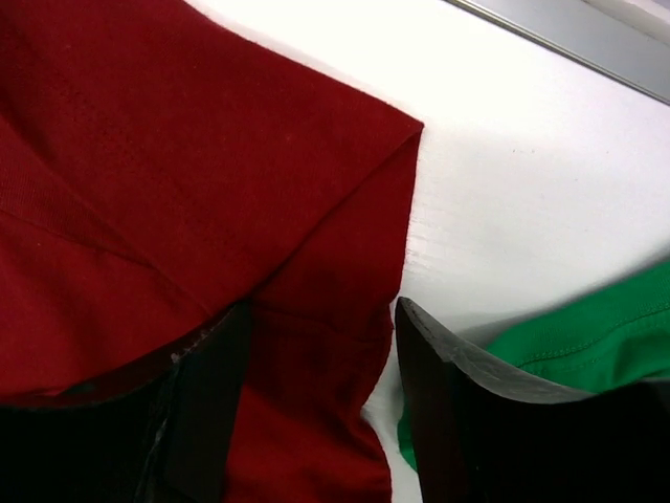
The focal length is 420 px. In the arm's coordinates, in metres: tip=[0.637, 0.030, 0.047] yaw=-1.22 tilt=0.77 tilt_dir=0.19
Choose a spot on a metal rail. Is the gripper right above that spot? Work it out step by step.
Metal rail: pixel (565, 31)
Going straight down, the gripper lands at: (321, 306)
Error right in the picture ~ 0.094 m
Error up in the picture ~ 0.100 m
Picture right, in the arm's axes = (cos(yaw), sin(yaw)) = (cos(-1.22), sin(-1.22)) = (0.344, -0.939)
Picture up, in the arm's axes = (-sin(yaw), cos(yaw)) = (0.939, 0.344)
Move = error right * picture right + error up * picture up = 0.094 * (0.344, -0.939) + 0.100 * (0.939, 0.344) = (0.126, -0.054) m
Target = tip + move = (0.637, 0.030) + (0.126, -0.054) = (0.763, -0.024) m
Distance to move = sqrt(0.126**2 + (-0.054)**2) = 0.137 m
Lined up (within 0.02 m)? 0.137 >= 0.02, so no
